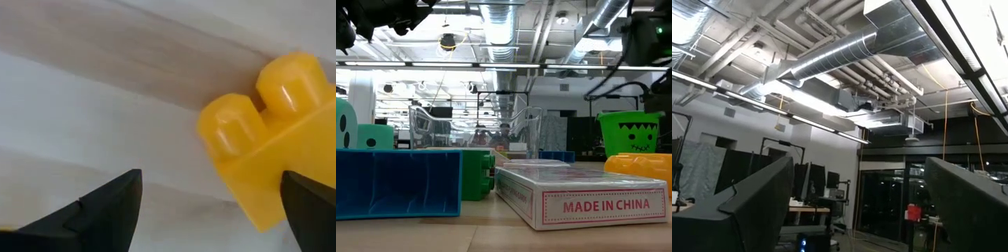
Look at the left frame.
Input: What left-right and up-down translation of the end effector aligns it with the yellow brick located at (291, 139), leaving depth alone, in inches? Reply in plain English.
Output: Pointing the fingers straight at the yellow brick located at (291, 139) calls for a shift of 1.3 inches to the right and 0.7 inches up.
